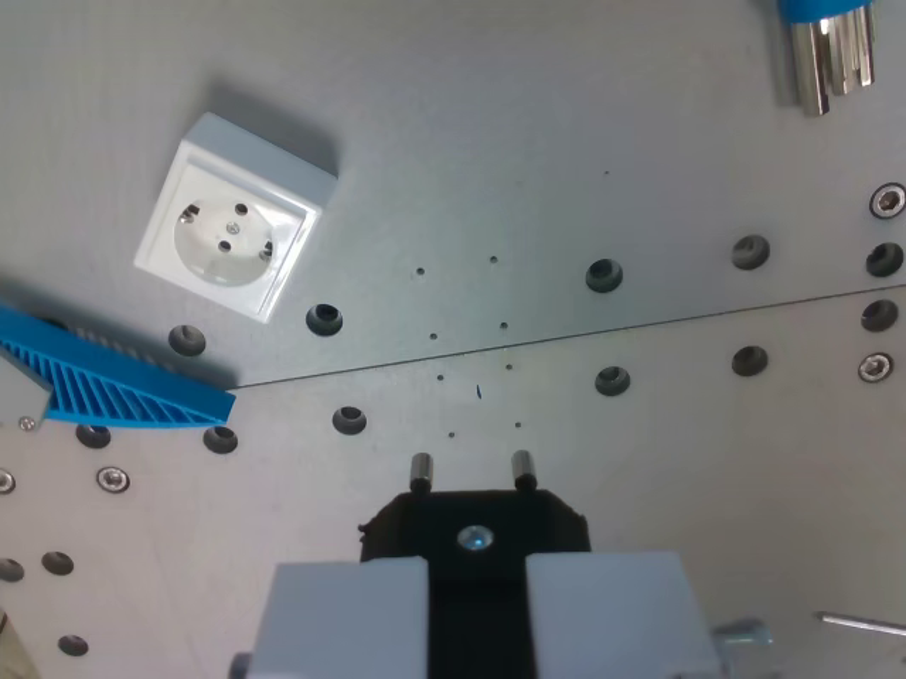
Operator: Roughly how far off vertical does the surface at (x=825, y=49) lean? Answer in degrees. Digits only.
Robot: 78
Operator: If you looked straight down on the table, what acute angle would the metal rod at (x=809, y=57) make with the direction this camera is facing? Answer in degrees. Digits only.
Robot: 17
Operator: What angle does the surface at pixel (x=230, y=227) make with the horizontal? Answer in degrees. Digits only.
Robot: 5
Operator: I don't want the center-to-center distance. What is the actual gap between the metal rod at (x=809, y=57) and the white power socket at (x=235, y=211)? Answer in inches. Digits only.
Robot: 7.8
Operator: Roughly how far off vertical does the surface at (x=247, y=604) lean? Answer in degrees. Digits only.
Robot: 90
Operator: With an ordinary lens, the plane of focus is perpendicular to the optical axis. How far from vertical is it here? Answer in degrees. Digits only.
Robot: 63
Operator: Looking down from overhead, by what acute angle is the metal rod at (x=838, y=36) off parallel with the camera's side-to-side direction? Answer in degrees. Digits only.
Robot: 72
